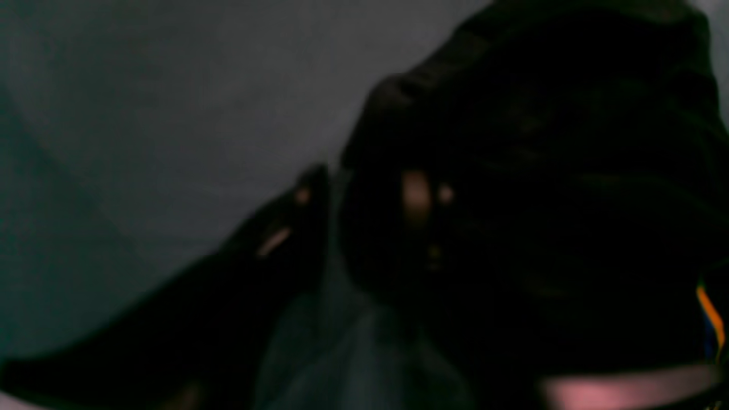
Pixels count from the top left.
**Question:** Let me know the depth of the surface at (97,56).
[A] 5.4 centimeters
[B] 2.7 centimeters
[C] 1.3 centimeters
[D] 11.1 centimeters
**Answer:** [D] 11.1 centimeters

**Question:** Next, the distance between the surface at (62,154) and the surface at (339,109).
[A] 10.2 centimeters
[B] 44.5 centimeters
[C] 21.4 centimeters
[D] 92.9 centimeters
**Answer:** [A] 10.2 centimeters

**Question:** Report the depth value at the surface at (203,172).
[A] 12.1 centimeters
[B] 8.3 centimeters
**Answer:** [A] 12.1 centimeters

**Question:** Distance of the surface at (281,191) from the lens?
[A] 2.1 centimeters
[B] 7.1 centimeters
[C] 12.8 centimeters
[D] 3.9 centimeters
**Answer:** [C] 12.8 centimeters

**Question:** Distance of the surface at (62,154) from the lens?
[A] 16.9 centimeters
[B] 10.9 centimeters
[C] 26.3 centimeters
**Answer:** [B] 10.9 centimeters

**Question:** From the camera, how far is the surface at (339,109)?
[A] 13.3 centimeters
[B] 6.4 centimeters
[C] 27.5 centimeters
**Answer:** [A] 13.3 centimeters

